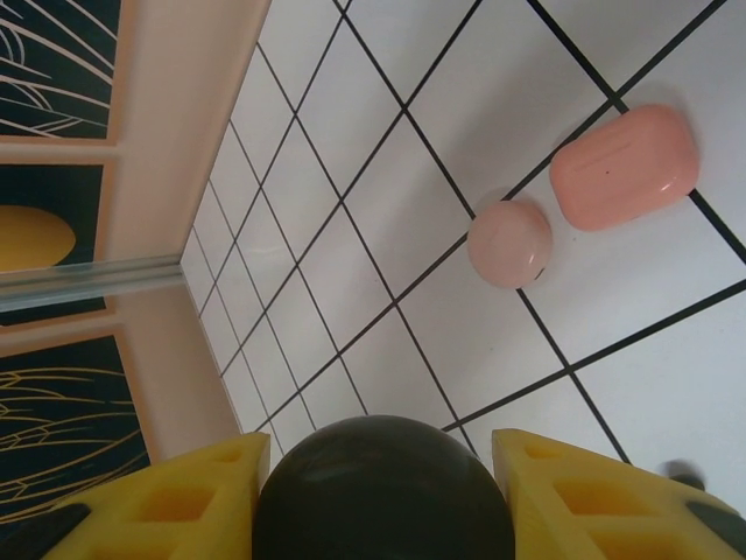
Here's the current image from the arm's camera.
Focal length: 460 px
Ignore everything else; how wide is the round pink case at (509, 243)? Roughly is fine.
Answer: 48 millimeters.
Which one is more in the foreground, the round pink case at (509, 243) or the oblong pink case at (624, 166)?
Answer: The oblong pink case.
